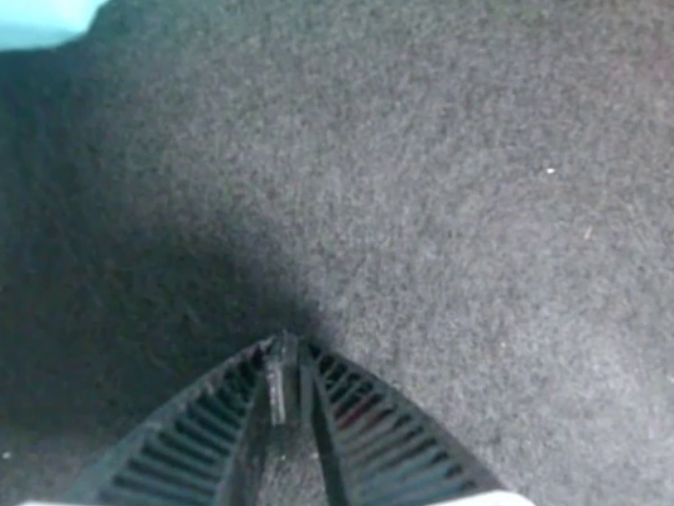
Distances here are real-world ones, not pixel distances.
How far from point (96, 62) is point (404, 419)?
0.366ft

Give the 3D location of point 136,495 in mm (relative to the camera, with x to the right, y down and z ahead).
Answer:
(-29, 35, 83)

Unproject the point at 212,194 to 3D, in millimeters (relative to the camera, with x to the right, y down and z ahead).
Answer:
(-31, -15, 143)

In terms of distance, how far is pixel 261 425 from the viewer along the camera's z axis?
0.112 m

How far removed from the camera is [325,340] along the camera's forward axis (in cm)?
14.7

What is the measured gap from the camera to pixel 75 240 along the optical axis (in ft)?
0.460

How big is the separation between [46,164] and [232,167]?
45mm

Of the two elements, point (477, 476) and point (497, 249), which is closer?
point (477, 476)

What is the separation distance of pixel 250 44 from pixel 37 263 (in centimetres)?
7.5

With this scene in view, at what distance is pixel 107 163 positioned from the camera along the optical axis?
141 millimetres

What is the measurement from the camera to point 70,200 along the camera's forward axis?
5.51 inches

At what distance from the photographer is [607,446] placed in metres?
0.152

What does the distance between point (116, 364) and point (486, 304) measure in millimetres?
95

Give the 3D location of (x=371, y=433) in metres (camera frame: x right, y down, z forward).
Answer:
(0.006, 0.030, 0.095)

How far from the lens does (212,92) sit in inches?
5.63

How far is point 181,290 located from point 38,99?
58 mm

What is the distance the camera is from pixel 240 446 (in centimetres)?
9.6

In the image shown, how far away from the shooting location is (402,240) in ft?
0.486

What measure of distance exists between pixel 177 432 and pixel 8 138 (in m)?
0.090

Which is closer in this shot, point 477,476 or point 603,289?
point 477,476
